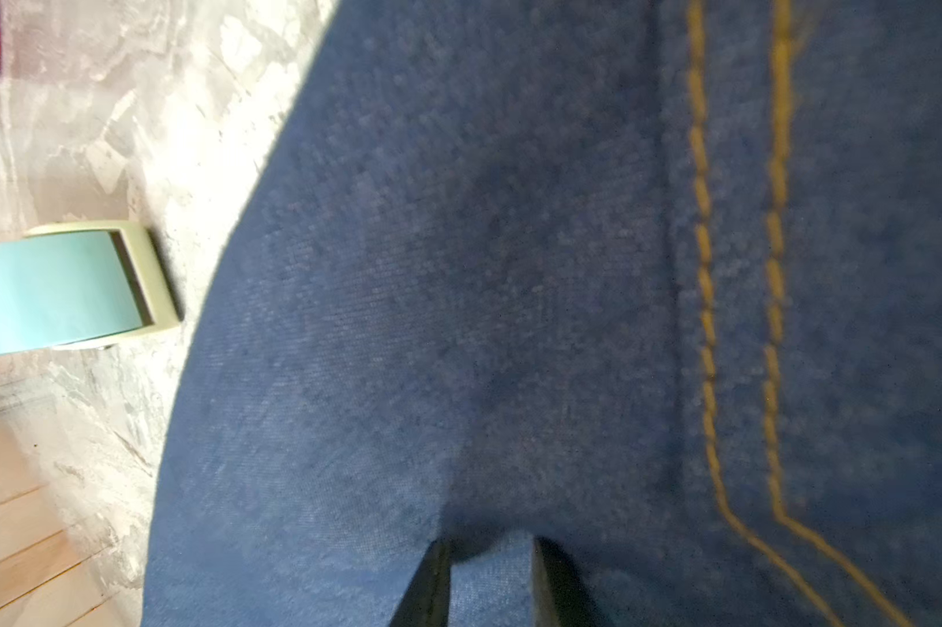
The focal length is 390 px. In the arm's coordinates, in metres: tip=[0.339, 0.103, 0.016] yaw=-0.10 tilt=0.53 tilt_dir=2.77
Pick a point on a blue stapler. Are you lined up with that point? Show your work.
Blue stapler: at (55, 293)
Spot straight below the gripper: (501, 562)
Offset right in the picture: about -0.156 m
Offset up in the picture: about 0.052 m
Picture right, in the arm's axes = (cos(yaw), sin(yaw)) = (cos(-0.10), sin(-0.10)) = (0.995, -0.100)
Picture up, in the arm's axes = (-sin(yaw), cos(yaw)) = (0.100, 0.995)
Move = offset right * picture right + offset up * picture up = -0.156 * (0.995, -0.100) + 0.052 * (0.100, 0.995) = (-0.150, 0.067) m
New position = tip + move = (0.339, 0.103) + (-0.150, 0.067) = (0.189, 0.170) m
Length of the move = sqrt((-0.150)^2 + 0.067^2) = 0.164 m
Lined up (within 0.02 m)? 0.164 >= 0.02, so no
